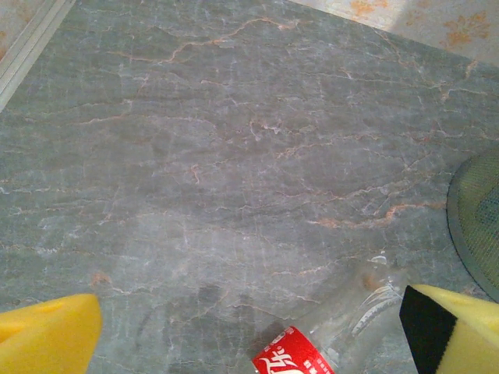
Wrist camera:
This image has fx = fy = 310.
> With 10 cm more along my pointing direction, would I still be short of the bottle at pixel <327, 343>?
Yes
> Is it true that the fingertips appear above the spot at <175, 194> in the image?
No
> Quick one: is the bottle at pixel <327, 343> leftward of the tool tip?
No
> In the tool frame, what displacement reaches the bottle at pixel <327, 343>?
Right 7.6 cm / down 19.3 cm / forward 13.2 cm
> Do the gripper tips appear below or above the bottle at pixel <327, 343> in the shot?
Above
